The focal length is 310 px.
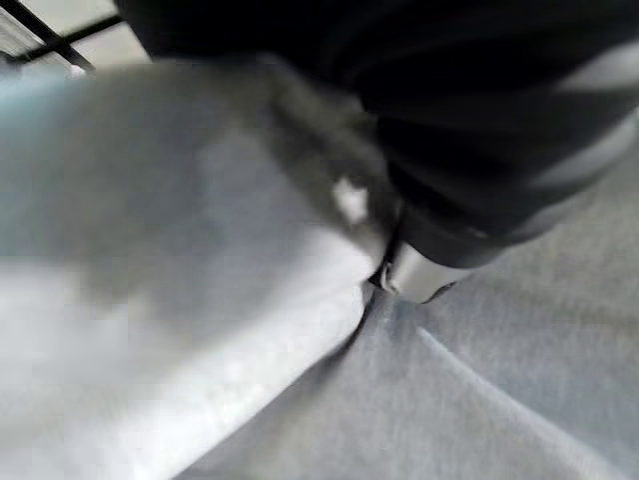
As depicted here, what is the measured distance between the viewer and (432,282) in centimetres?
7.8

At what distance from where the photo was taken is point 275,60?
69mm

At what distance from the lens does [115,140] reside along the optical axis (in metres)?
0.06

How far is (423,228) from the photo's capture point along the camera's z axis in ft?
0.22

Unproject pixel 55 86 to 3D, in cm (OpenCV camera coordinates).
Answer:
(-5.2, -3.3, 6.0)

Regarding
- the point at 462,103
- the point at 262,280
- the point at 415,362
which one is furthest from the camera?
the point at 415,362

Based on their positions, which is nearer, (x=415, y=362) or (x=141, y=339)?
(x=141, y=339)

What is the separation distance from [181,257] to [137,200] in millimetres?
14

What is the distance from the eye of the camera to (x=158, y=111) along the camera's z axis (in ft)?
0.21

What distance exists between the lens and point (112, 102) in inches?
2.46

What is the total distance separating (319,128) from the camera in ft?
0.25

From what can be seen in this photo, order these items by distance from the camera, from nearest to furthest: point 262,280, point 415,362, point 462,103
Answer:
point 462,103, point 262,280, point 415,362

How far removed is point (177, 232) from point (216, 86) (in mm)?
31

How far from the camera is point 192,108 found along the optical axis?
0.06m

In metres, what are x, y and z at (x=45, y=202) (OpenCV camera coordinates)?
(-0.051, -0.010, 0.057)

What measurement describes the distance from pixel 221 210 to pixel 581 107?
0.191 ft

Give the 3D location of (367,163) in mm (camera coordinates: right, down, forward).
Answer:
(10, -23, 75)

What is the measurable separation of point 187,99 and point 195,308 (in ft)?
0.14

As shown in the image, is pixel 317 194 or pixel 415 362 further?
pixel 415 362

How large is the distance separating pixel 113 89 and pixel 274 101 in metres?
0.03

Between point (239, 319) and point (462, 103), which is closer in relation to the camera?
point (462, 103)

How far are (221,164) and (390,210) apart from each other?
4.0 centimetres

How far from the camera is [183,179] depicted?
62mm
